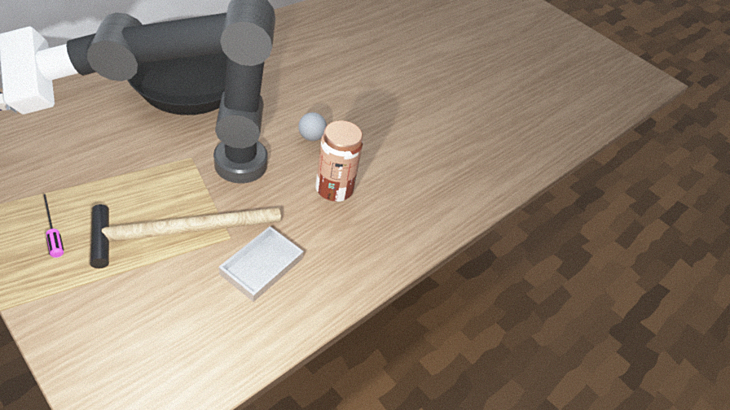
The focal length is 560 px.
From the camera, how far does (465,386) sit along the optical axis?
149.3cm

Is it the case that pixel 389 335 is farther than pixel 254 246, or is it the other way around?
pixel 389 335

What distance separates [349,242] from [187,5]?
2.758 ft

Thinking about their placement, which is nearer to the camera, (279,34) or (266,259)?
(266,259)

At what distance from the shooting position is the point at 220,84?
1202 mm

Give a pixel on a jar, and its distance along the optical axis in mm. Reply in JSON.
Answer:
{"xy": [339, 160], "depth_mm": 949}

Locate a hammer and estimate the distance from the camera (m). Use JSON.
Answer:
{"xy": [164, 228], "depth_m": 0.907}

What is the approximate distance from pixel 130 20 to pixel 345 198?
46.0 centimetres

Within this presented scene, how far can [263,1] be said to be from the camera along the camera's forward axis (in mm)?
843

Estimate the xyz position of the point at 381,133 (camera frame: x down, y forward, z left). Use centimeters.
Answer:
(-15.0, 118.1, -3.5)

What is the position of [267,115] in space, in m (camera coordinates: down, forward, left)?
(-0.187, 1.165, 0.203)

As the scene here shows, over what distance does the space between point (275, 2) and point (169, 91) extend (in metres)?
0.590

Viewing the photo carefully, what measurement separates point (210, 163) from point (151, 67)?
311 mm

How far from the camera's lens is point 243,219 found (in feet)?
3.098

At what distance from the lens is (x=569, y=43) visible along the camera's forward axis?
5.091 ft

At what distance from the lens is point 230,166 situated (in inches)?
39.61

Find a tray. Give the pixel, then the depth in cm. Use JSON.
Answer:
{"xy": [261, 263], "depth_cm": 91.7}

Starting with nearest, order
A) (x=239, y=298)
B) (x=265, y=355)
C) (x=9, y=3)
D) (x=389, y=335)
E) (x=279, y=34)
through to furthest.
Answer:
(x=265, y=355)
(x=239, y=298)
(x=9, y=3)
(x=279, y=34)
(x=389, y=335)

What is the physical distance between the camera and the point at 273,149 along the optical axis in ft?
3.613

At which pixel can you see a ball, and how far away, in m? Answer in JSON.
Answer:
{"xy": [312, 126], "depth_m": 1.091}

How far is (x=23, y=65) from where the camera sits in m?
0.871
